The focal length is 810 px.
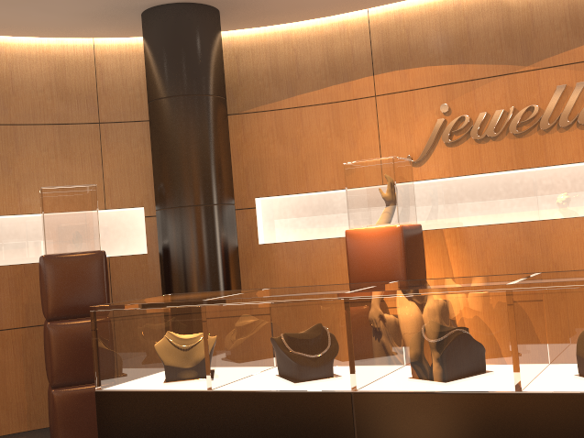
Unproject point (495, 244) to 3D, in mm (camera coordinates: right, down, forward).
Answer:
(1587, 196, 6300)

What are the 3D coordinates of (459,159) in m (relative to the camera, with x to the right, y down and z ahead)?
(1.33, -0.47, 6.42)

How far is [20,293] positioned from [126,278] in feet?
2.82

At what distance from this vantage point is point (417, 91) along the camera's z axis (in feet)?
21.6

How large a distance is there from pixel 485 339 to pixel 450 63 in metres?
4.02

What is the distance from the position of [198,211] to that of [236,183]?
106 cm

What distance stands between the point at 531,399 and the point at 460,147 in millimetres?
3876

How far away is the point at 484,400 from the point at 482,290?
1.27 feet

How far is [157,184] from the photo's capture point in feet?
20.4

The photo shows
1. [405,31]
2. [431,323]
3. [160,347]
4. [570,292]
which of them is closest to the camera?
[570,292]

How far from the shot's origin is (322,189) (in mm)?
6935

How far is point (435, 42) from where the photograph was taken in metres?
6.51

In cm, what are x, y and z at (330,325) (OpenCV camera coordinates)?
(15, 41, 312)

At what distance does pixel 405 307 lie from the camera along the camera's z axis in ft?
9.77

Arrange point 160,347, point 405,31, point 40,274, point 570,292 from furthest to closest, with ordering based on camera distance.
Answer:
1. point 405,31
2. point 40,274
3. point 160,347
4. point 570,292

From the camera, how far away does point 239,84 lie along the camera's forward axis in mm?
7104

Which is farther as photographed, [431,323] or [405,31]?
[405,31]

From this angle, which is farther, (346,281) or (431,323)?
(346,281)

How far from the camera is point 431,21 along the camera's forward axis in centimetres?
652

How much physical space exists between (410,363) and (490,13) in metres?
4.11

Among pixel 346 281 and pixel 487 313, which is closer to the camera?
pixel 487 313

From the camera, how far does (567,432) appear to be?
2.71 meters

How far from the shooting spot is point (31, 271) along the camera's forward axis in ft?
22.1
